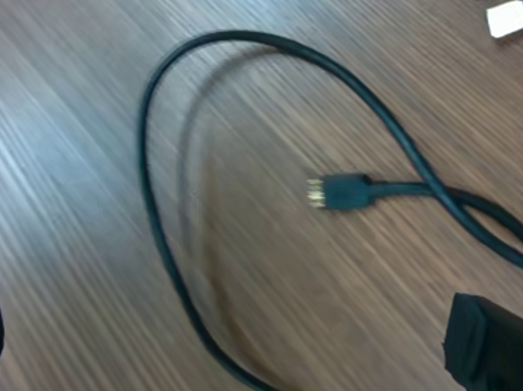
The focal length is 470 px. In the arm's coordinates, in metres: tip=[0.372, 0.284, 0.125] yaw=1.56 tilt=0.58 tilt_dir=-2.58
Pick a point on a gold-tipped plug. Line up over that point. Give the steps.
Gold-tipped plug: at (315, 184)
Where the gripper would land: (328, 234)
Error right in the picture ≈ -0.006 m
Error up in the picture ≈ 0.023 m
Picture right, in the arm's axes = (cos(yaw), sin(yaw)) = (cos(1.56), sin(1.56)) = (0.011, 1.000)
Picture up, in the arm's axes = (-sin(yaw), cos(yaw)) = (-1.000, 0.011)
Move = error right · picture right + error up · picture up = -0.006 · (0.011, 1.000) + 0.023 · (-1.000, 0.011) = (-0.023, -0.006) m
Goal = tip + move = (0.372, 0.284) + (-0.023, -0.006) = (0.349, 0.278) m
Length of the move = √((-0.023)² + (-0.006)²) = 0.024 m
Lined up before moving (within 0.02 m)? 0.024 ≥ 0.02, so no
